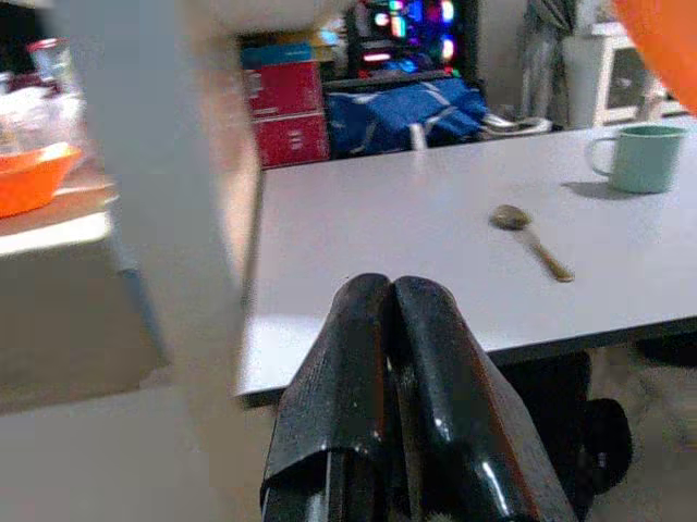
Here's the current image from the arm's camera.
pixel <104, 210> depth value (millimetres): 359
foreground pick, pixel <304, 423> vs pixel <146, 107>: pixel <304, 423>
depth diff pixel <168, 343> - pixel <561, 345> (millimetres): 85
